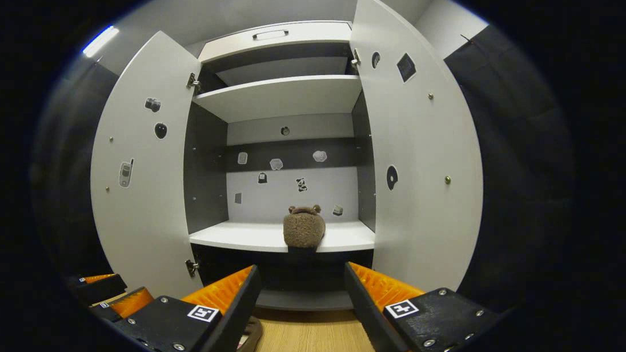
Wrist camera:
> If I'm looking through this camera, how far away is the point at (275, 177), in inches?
Approximately 26.3 inches.
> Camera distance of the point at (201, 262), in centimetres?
It's roughly 40.3 centimetres from the lens.
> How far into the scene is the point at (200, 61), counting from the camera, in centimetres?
It's roughly 38.4 centimetres from the lens.
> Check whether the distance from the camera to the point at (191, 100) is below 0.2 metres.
No
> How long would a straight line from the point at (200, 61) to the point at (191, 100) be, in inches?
About 6.5 inches, straight-line.
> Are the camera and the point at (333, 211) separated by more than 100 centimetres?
No
